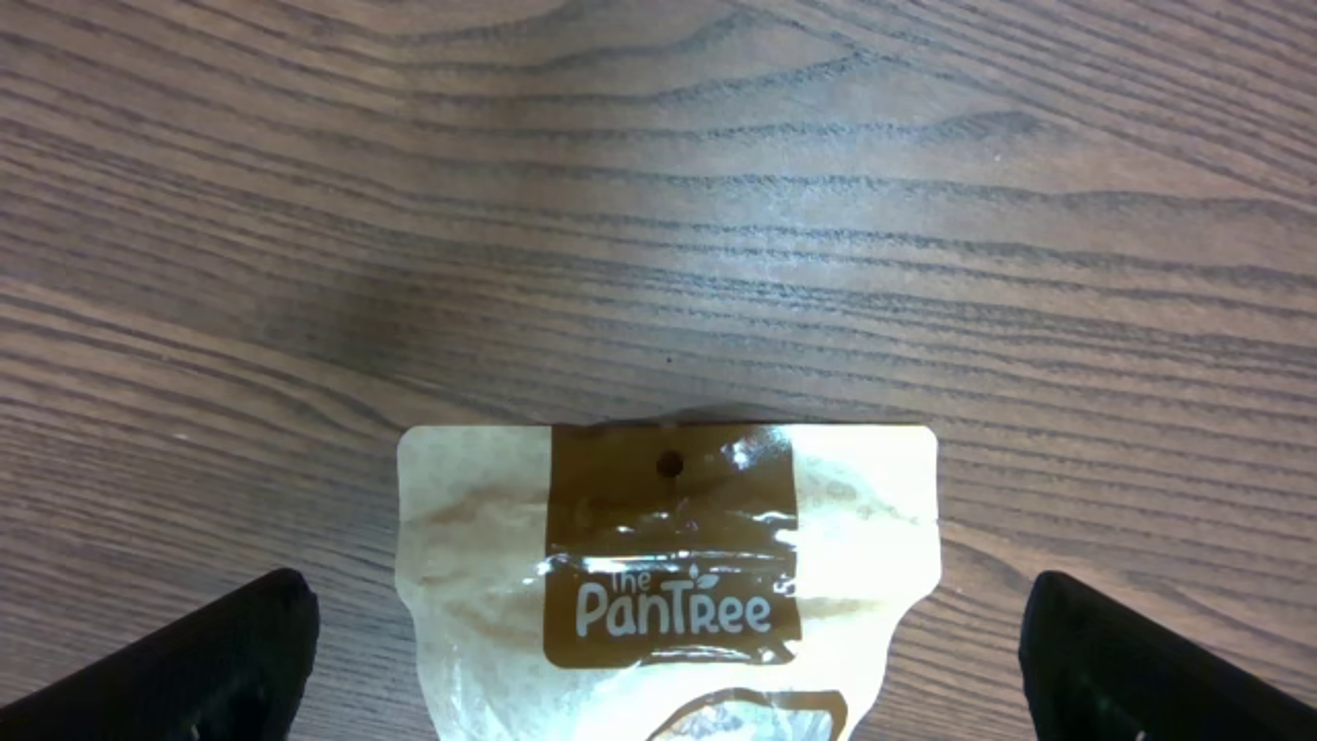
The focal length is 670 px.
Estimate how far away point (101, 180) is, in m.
0.17
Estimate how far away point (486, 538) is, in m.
0.20
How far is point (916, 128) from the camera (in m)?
0.18
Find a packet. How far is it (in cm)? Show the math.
Position in the image: (725, 583)
Opposite edges: (398, 582), (937, 582)
Size in pixels = 937 - 398 = 539 px
Physical size: about 16.7 cm
Depth = focal length * physical size / size in pixels = 670 * 16.7 / 539 = 20.8 cm
